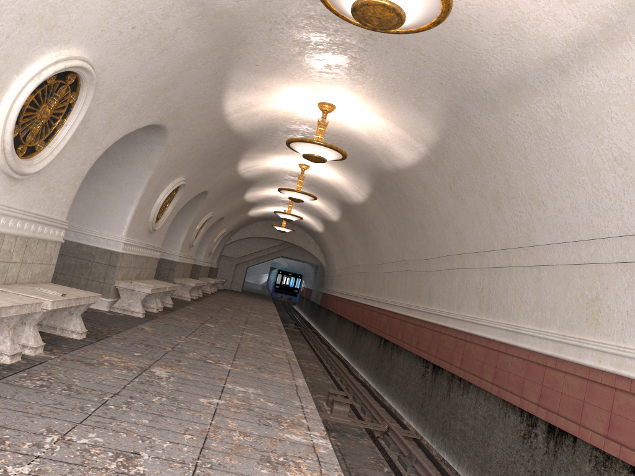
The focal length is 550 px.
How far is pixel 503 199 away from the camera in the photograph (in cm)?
706

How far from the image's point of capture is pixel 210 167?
1166 cm

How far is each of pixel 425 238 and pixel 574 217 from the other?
5111 mm

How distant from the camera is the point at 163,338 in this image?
744 cm

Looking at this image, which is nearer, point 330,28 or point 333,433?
point 330,28

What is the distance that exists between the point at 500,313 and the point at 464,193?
1.84 meters

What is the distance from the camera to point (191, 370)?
5.71 m

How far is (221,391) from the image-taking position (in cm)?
506

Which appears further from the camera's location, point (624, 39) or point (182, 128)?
point (182, 128)

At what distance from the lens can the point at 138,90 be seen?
618 centimetres

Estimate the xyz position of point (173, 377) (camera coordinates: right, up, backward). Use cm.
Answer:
(-136, -132, -520)

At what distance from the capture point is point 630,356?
4697 mm

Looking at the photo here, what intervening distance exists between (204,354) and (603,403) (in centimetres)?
444

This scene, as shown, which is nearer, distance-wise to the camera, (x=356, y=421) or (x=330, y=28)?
(x=330, y=28)

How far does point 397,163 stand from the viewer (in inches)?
390

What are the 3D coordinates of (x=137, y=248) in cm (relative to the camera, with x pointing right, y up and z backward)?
(-329, -20, -1004)

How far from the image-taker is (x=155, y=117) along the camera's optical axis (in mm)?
7190

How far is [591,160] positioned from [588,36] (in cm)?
125

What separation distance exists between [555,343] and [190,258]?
13.1m

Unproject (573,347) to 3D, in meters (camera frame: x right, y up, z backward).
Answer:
(2.60, -1.11, -5.58)

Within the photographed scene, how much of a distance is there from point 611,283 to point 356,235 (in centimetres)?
1231

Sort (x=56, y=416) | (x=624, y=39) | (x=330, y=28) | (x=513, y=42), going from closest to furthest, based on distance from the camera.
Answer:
1. (x=56, y=416)
2. (x=624, y=39)
3. (x=513, y=42)
4. (x=330, y=28)

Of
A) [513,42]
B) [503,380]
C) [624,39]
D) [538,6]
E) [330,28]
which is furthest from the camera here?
[503,380]
